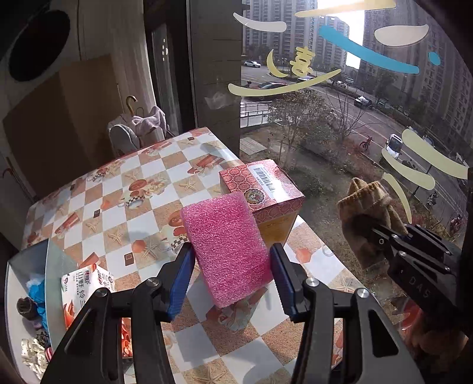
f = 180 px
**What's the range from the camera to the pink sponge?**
110mm

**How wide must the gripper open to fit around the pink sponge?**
44mm

